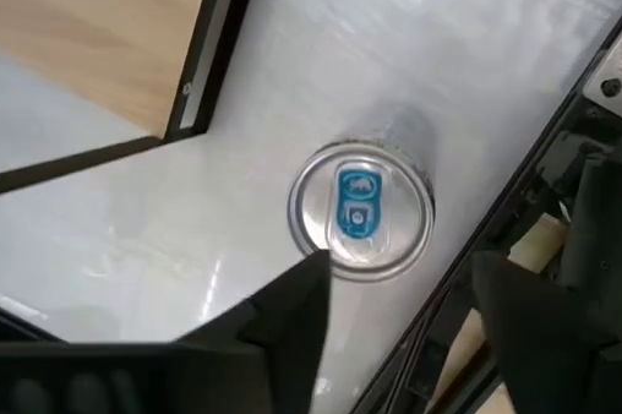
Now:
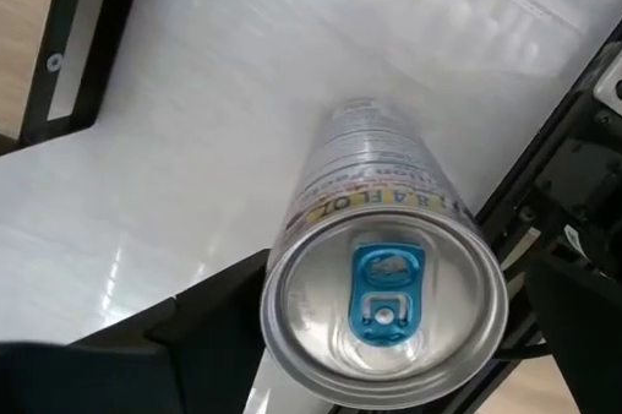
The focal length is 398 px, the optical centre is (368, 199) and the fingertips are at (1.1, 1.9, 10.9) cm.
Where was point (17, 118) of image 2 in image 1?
[164, 125]
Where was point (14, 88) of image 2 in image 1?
[163, 105]
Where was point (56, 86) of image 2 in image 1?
[186, 104]
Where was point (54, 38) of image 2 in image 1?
[188, 70]
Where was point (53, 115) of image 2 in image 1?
[183, 125]
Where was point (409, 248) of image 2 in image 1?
[372, 174]
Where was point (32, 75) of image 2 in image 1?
[174, 96]
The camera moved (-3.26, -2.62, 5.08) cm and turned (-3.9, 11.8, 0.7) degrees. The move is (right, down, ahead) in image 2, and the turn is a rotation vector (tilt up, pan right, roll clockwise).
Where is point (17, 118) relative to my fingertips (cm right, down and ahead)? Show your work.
Match in image 1: (164, 125)
Lens distortion: small
With the camera's turn undone = (164, 125) rotated by (3.9, -11.8, -0.7) degrees = (40, 87)
Disparity in y = 87 - 118 = -31 px
Pixels from centre = 87 - 199 = -112 px
Depth = (focal length × move down - pixels from centre × move ahead) / disparity = (398 × (-2.62) - (-112) × 5.08) / (-31) = (-1042.76 - (-568.96)) / (-31) = -473.8 / (-31) = 15.3 cm
Right of the camera ≈ -13.7 cm
Down from the camera ≈ -3.2 cm
Offset = (right, down, depth) - fingertips = (-13.7, -3.2, 15.3) - (1.1, 1.9, 10.9) = (-14.8, -5.1, 4.4) cm
Would closing now pinch that exact spot? no
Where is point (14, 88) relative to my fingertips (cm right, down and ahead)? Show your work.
Match in image 1: (163, 105)
Lens distortion: small
With the camera's turn undone = (163, 105) rotated by (3.9, -11.8, -0.7) degrees = (38, 63)
Disparity in y = 63 - 88 = -25 px
Pixels from centre = 63 - 199 = -136 px
Depth = (focal length × move down - pixels from centre × move ahead) / disparity = (398 × (-2.62) - (-136) × 5.08) / (-25) = (-1042.76 - (-690.88)) / (-25) = -351.88 / (-25) = 14.1 cm
Right of the camera ≈ -12.8 cm
Down from the camera ≈ -4.0 cm
Offset = (right, down, depth) - fingertips = (-12.8, -4.0, 14.1) - (1.1, 1.9, 10.9) = (-13.9, -5.9, 3.2) cm
Would closing now pinch that exact spot? no
